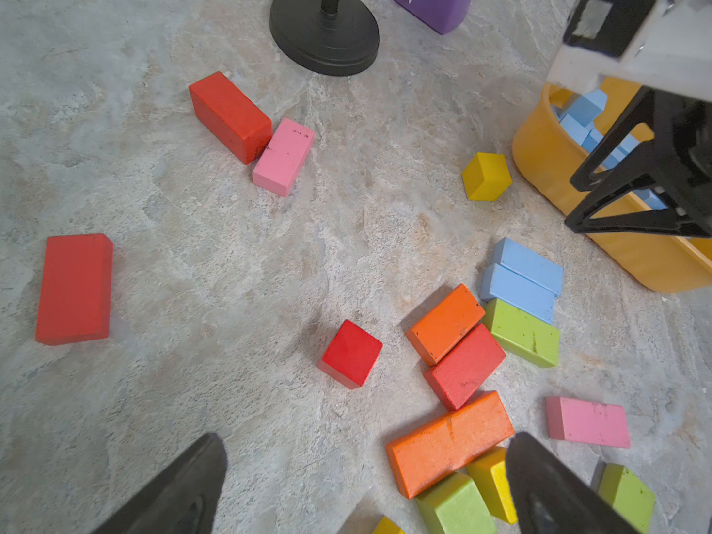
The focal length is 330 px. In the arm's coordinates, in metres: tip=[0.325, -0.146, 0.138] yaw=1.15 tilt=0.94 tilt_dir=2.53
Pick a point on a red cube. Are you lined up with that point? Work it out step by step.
Red cube: at (352, 355)
Where the gripper would land if it went straight down: (321, 431)
Error right in the image ≈ 0.012 m
Error up in the image ≈ 0.038 m
Image right, in the arm's axes = (cos(yaw), sin(yaw)) = (cos(1.15), sin(1.15)) = (0.408, 0.913)
Image up, in the arm's axes = (-sin(yaw), cos(yaw)) = (-0.913, 0.408)
Move = error right * image right + error up * image up = 0.012 * (0.408, 0.913) + 0.038 * (-0.913, 0.408) = (-0.030, 0.026) m
New position = tip + move = (0.325, -0.146) + (-0.030, 0.026) = (0.295, -0.120) m
Distance to move = sqrt((-0.030)^2 + 0.026^2) = 0.040 m
Lined up (within 0.02 m)? 0.040 >= 0.02, so no
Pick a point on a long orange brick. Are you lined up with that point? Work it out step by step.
Long orange brick: at (450, 441)
Where the gripper would land if it went straight down: (321, 431)
Error right in the image ≈ 0.080 m
Error up in the image ≈ -0.006 m
Image right, in the arm's axes = (cos(yaw), sin(yaw)) = (cos(1.15), sin(1.15)) = (0.408, 0.913)
Image up, in the arm's axes = (-sin(yaw), cos(yaw)) = (-0.913, 0.408)
Move = error right * image right + error up * image up = 0.080 * (0.408, 0.913) + (-0.006) * (-0.913, 0.408) = (0.038, 0.071) m
New position = tip + move = (0.325, -0.146) + (0.038, 0.071) = (0.363, -0.075) m
Distance to move = sqrt(0.038^2 + 0.071^2) = 0.081 m
Lined up (within 0.02 m)? 0.081 >= 0.02, so no
